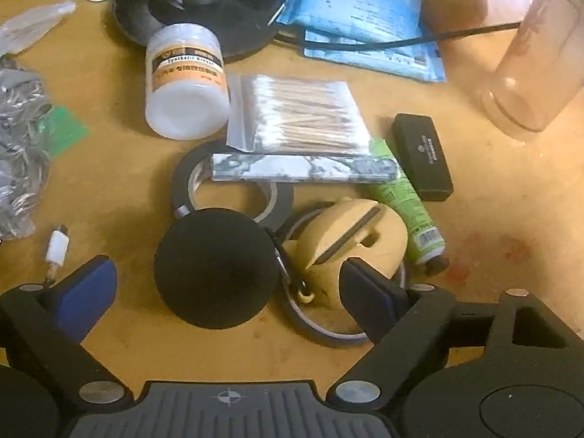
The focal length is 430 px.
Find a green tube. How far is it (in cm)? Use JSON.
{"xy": [424, 239], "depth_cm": 22.3}
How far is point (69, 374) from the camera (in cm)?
6.3
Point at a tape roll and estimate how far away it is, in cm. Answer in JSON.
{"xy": [194, 168], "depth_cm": 24.2}
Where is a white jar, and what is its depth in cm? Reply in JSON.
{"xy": [185, 74], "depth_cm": 23.7}
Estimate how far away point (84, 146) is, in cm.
26.4
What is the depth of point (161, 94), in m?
0.240
